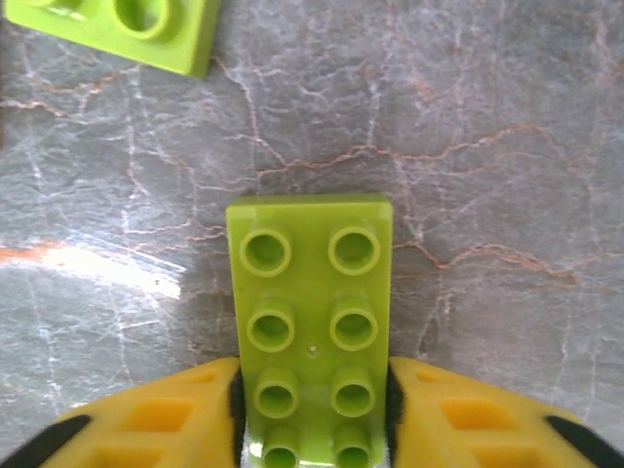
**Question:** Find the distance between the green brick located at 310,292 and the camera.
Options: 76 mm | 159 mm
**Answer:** 76 mm

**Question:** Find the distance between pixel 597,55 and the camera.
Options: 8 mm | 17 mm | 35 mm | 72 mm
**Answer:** 72 mm

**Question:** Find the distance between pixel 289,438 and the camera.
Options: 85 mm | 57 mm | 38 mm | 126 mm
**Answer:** 85 mm

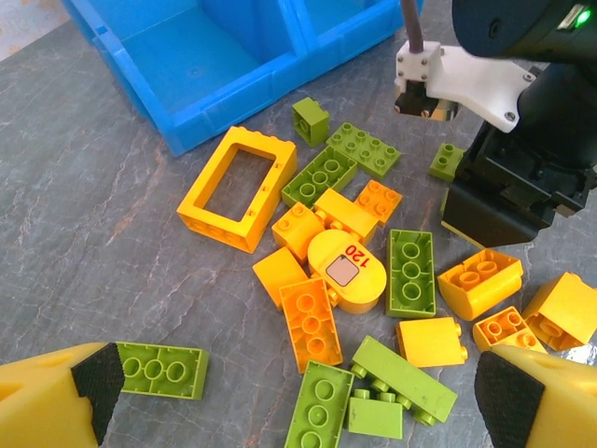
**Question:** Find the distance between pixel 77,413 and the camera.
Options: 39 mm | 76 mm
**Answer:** 76 mm

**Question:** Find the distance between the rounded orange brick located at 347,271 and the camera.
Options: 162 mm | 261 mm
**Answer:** 261 mm

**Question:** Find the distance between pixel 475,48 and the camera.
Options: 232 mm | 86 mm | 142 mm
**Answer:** 142 mm

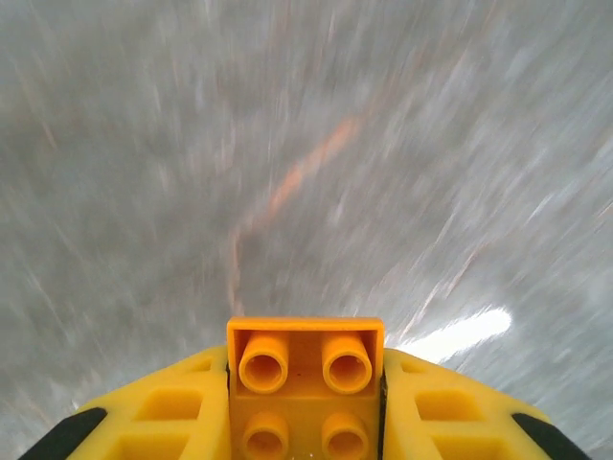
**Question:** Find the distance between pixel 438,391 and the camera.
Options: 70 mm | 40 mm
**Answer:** 70 mm

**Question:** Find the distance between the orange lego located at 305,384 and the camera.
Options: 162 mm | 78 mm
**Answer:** 78 mm

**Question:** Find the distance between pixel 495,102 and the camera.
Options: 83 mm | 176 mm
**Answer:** 176 mm

